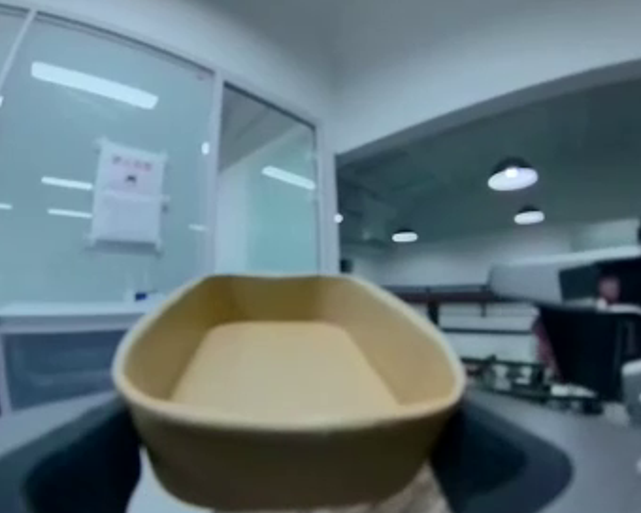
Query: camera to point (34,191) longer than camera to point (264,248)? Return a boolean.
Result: False
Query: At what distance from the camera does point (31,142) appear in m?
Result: Around 0.78 m.
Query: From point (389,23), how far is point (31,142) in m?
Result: I get 2.57 m.
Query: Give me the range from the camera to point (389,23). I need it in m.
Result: Roughly 1.95 m.
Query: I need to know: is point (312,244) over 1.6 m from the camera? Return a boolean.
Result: True
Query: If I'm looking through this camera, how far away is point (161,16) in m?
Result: 1.22 m or so.
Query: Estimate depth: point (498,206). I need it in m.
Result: Around 5.41 m.
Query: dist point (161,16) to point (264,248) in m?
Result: They're about 1.62 m apart.
